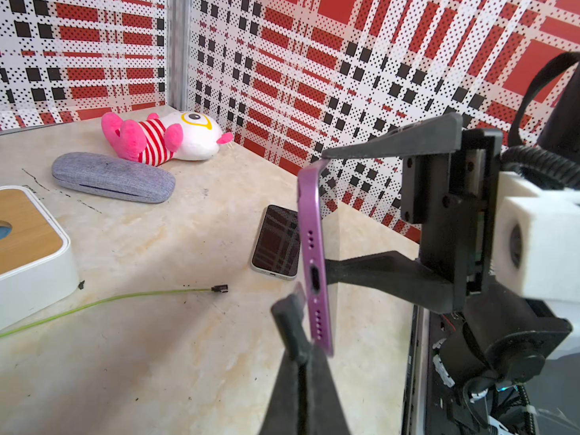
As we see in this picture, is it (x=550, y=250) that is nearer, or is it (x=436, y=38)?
(x=550, y=250)

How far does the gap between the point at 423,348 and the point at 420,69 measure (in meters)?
0.449

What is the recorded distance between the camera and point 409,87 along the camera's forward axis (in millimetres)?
503

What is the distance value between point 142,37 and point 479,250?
2.451 feet

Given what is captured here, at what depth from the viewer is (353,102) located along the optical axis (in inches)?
22.12

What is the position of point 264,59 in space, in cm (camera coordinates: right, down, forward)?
(-5.7, -34.1, 60.6)

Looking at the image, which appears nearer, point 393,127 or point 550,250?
point 550,250

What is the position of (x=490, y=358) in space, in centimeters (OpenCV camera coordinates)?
(20.8, 13.6, 27.1)

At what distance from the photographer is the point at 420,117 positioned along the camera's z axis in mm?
517

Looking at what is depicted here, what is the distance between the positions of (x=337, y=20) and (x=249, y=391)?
591 millimetres

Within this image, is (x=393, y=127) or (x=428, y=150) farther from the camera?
(x=393, y=127)

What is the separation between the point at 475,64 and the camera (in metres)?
0.445

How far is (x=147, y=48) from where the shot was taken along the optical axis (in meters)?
0.625

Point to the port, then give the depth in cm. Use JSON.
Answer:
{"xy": [316, 279], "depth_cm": 9.7}

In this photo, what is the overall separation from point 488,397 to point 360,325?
17.7 centimetres

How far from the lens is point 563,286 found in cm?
9.0

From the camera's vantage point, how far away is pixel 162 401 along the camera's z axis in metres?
0.256

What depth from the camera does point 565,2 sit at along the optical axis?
1.206ft
